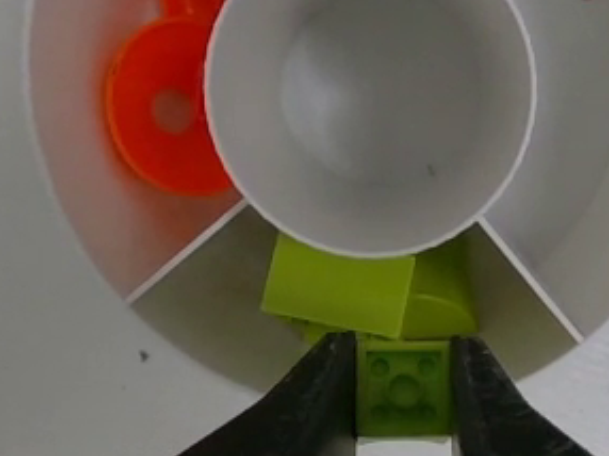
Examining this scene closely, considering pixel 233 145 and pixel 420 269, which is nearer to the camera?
pixel 233 145

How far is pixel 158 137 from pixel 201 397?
104mm

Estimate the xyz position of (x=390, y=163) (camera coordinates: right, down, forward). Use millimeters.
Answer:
(27, -20, 254)

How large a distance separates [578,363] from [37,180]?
7.54 inches

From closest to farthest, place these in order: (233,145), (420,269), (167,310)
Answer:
(233,145)
(167,310)
(420,269)

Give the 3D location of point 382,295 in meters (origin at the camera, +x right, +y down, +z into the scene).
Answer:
(0.017, 0.015, 0.184)

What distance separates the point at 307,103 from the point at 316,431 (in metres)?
0.163

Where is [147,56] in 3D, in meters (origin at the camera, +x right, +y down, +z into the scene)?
(-0.040, -0.044, 0.226)

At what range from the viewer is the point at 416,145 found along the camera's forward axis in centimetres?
25.2

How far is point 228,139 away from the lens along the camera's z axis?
16.4 centimetres

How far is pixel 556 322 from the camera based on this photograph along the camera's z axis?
189mm

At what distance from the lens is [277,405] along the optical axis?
104mm

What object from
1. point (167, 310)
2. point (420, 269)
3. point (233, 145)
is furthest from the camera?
point (420, 269)

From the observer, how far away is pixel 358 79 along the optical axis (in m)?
0.248

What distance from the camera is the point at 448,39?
24.5 cm

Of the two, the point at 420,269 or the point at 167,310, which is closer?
the point at 167,310

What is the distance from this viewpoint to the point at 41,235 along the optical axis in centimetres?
29.2

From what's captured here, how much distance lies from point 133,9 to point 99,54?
0.020 m

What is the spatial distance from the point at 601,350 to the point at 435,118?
4.00 inches

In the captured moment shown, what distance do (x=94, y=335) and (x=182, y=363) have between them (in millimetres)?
31

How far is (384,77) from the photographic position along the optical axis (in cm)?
24.8

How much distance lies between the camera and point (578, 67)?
0.793ft
